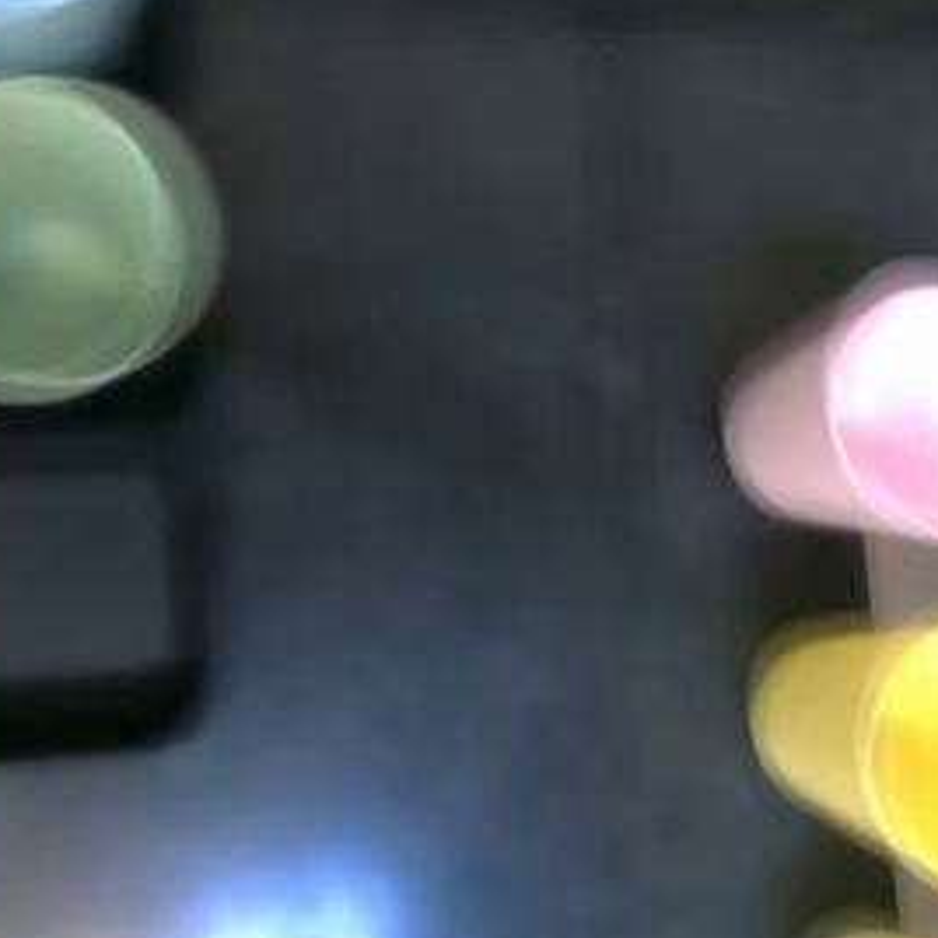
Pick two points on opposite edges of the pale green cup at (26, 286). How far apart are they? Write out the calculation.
Actual span ≈ 8.2 cm
Endpoints: (26, 78), (26, 404)
Span in pixels = 404 − 78 = 326 px
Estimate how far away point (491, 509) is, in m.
0.388
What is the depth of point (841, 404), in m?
0.374
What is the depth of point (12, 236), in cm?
32.3
